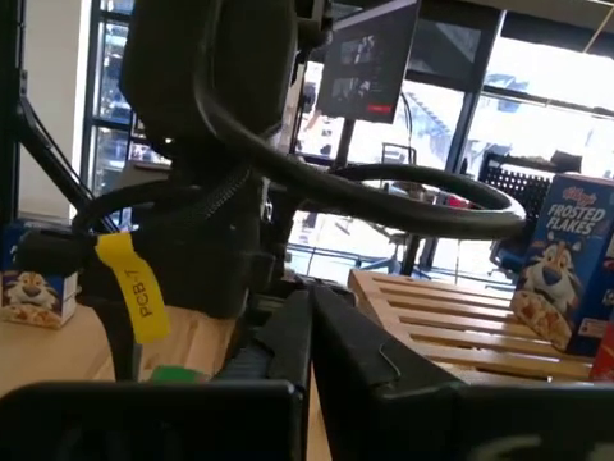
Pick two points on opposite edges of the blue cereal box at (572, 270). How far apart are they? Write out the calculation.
Physical span ~ 12.2 cm
Endpoints: (544, 337), (611, 181)
Span in the image = sqrt((611 - 544)**2 + (337 - 181)**2) = 170 px
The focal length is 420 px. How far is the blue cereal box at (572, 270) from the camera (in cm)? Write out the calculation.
Depth = focal length * physical span / span in the image = 420 * 12.2 / 170 = 30.1 cm
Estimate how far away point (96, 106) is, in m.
3.367
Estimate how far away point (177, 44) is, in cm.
14.3
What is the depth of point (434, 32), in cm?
327.1
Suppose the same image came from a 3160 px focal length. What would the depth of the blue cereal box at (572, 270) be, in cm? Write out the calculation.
Depth = focal length * physical span / span in the image = 3160 * 12.2 / 170 = 226.8 cm
